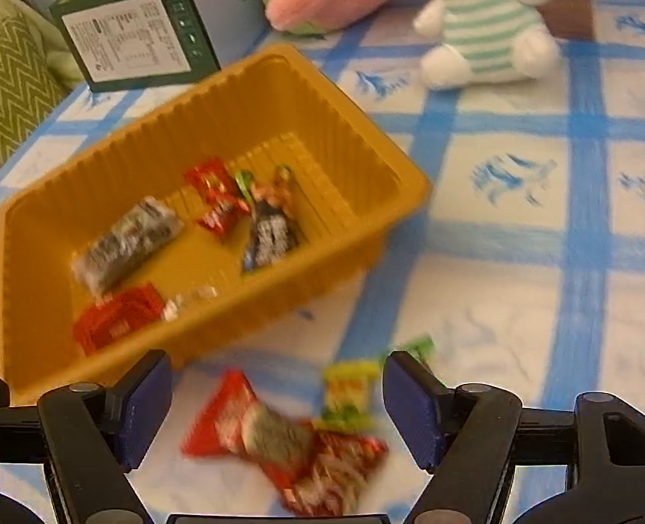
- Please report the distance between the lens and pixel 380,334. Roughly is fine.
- I'd say 32 cm.
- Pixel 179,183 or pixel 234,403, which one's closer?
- Pixel 234,403 is in front.
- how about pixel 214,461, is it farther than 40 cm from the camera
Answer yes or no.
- No
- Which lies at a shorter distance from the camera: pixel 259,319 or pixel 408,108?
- Pixel 259,319 is closest.
